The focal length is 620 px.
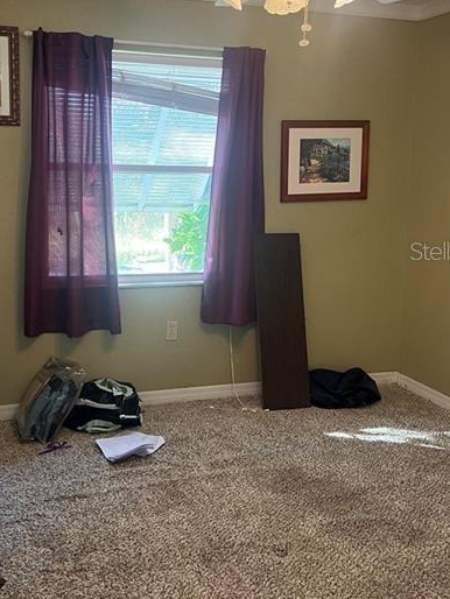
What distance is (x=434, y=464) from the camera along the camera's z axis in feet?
10.3

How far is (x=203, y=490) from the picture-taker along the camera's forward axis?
9.13ft

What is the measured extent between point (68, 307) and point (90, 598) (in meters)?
1.65

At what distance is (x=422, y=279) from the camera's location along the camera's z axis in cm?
405

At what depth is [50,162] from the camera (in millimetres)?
3196

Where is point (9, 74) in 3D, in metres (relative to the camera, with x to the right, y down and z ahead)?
(-1.13, -1.18, 3.12)

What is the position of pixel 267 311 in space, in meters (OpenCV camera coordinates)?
(0.25, 0.07, 3.78)

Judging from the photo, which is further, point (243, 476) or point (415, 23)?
point (415, 23)

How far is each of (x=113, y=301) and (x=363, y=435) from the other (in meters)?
1.53

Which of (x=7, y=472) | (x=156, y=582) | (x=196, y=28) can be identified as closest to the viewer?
(x=156, y=582)

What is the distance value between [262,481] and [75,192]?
174 cm

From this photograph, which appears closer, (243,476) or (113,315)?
(243,476)

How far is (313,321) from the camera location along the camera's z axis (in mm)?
4035

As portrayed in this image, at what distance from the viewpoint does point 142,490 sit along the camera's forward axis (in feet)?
9.05

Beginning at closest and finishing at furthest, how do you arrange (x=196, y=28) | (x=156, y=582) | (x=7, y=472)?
(x=156, y=582), (x=7, y=472), (x=196, y=28)

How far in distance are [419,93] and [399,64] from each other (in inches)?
8.8

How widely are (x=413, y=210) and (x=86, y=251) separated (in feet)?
6.94

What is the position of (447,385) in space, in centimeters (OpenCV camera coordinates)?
(133, 51, 390)

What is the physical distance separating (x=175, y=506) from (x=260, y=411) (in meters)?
1.16

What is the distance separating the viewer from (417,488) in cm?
289

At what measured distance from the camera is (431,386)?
403 cm

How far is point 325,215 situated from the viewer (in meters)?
3.94

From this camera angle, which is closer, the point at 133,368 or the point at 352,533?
the point at 352,533
